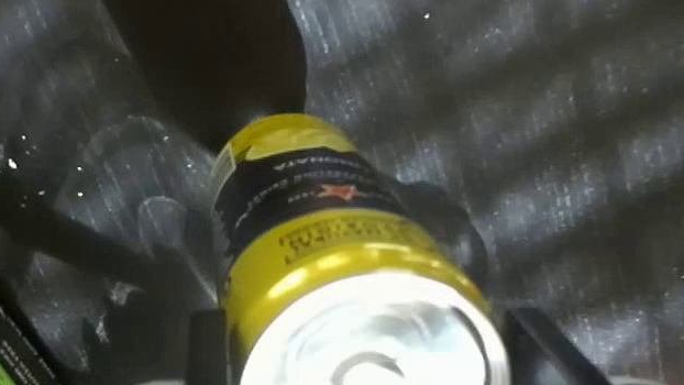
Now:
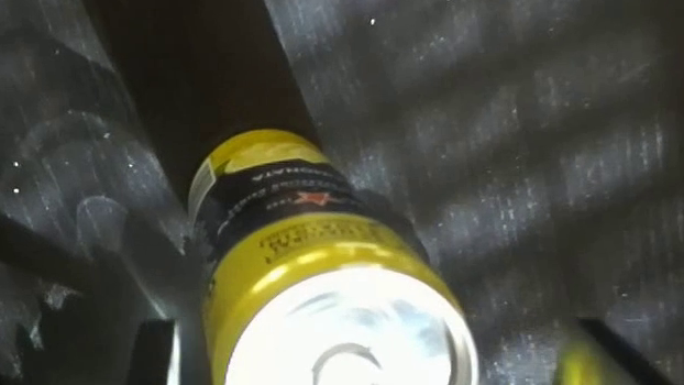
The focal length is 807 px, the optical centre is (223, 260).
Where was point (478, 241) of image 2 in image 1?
[534, 228]
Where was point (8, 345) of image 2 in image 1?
[75, 341]
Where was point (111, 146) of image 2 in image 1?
[170, 149]
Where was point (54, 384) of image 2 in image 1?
[119, 374]
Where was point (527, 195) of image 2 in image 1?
[583, 181]
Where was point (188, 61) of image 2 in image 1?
[244, 63]
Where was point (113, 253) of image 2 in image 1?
[174, 250]
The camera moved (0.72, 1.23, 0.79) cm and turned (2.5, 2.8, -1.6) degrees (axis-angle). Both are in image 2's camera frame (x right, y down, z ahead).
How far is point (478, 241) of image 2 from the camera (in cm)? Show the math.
In image 1: (534, 228)
Lens distortion: small
With the camera's turn undone = (534, 228) rotated by (-2.5, -2.8, 1.6) degrees = (490, 271)
Parallax in y = 271 − 241 = 30 px
Pixels from centre = 271 − 260 = 11 px
Depth = (focal length × move down − pixels from centre × move ahead) ÷ parallax = (807 × 1.23 − 11 × 0.79) ÷ 30 = (992.61 − 8.69) ÷ 30 = 983.92 ÷ 30 = 32.8 cm
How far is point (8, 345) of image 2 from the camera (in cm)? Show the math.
In image 1: (75, 341)
Lens distortion: small
With the camera's turn undone = (75, 341) rotated by (-2.5, -2.8, 1.6) degrees = (30, 373)
Parallax in y = 373 − 345 = 28 px
Pixels from centre = 373 − 260 = 113 px
Depth = (focal length × move down − pixels from centre × move ahead) ÷ parallax = (807 × 1.23 − 113 × 0.79) ÷ 28 = (992.61 − 89.27) ÷ 28 = 903.34 ÷ 28 = 32.3 cm
